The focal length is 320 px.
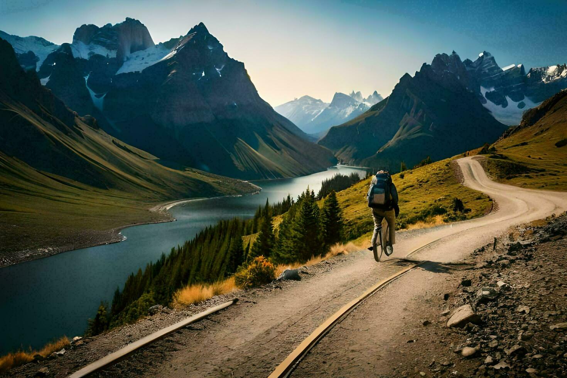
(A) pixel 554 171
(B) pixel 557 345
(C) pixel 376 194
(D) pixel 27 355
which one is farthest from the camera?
(A) pixel 554 171

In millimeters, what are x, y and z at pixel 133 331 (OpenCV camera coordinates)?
(-3879, 3680, 8227)

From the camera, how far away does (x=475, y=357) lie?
5.93m

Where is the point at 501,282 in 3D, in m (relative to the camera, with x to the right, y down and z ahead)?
(6.17, 2.65, 9.02)

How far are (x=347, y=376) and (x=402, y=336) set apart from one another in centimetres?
217

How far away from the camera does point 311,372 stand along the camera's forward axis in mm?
5930

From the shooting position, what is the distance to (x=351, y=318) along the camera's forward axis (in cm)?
828

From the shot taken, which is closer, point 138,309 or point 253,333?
point 253,333

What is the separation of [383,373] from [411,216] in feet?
112

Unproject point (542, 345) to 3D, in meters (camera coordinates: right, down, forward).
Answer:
(4.55, 2.74, 5.59)

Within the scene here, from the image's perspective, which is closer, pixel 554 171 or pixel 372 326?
pixel 372 326

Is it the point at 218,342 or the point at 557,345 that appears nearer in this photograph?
the point at 557,345

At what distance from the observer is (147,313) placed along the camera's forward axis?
34.4 ft

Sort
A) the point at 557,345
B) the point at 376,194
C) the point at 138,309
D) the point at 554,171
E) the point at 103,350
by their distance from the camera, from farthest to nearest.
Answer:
the point at 554,171 > the point at 138,309 > the point at 376,194 > the point at 103,350 > the point at 557,345

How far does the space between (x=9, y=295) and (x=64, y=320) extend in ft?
92.5

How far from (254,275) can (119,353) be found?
633 centimetres

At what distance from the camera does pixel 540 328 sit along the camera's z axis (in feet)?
20.2

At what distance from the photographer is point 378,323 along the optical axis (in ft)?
26.0

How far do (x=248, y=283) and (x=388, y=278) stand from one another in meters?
5.15

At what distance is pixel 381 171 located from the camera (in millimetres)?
13938

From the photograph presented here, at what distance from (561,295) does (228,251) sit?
2357 inches

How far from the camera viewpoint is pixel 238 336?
7598 millimetres

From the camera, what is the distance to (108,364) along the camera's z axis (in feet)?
20.1
